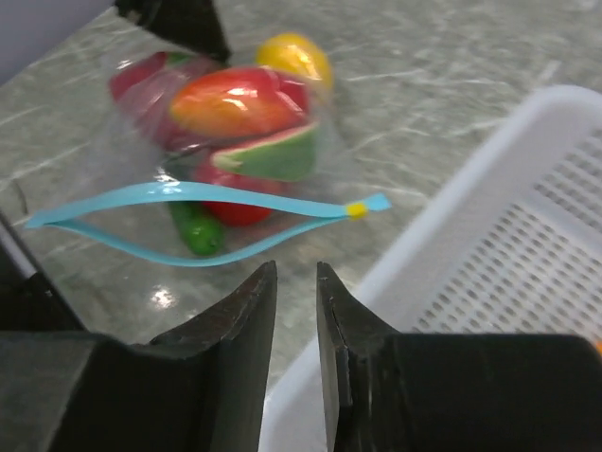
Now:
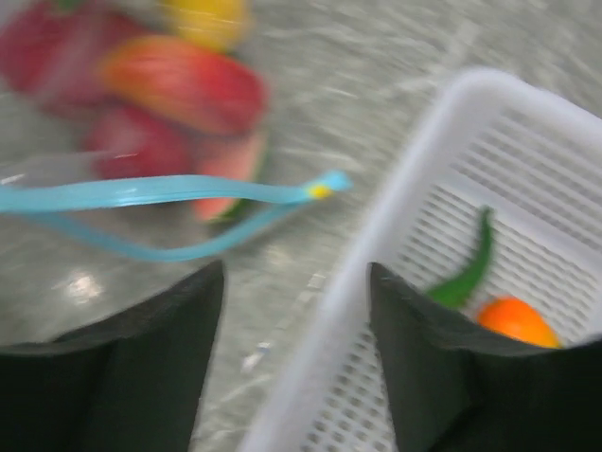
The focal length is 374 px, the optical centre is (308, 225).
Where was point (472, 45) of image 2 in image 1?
[552, 79]
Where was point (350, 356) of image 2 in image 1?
hidden
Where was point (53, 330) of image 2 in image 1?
[151, 335]
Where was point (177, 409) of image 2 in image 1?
on the gripper
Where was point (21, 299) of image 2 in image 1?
[128, 306]
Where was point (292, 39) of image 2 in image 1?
[371, 83]
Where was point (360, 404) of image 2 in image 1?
hidden
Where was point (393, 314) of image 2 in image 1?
on the gripper
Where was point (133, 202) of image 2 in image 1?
moved
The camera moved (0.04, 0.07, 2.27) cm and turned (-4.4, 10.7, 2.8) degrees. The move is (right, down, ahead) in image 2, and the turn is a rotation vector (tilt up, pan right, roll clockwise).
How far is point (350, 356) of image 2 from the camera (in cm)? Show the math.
In image 1: hidden, so can't triangulate
Estimated depth ≈ 30.3 cm
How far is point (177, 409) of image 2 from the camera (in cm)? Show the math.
In image 1: it moves with the camera, so can't triangulate
Estimated depth ≈ 10.1 cm
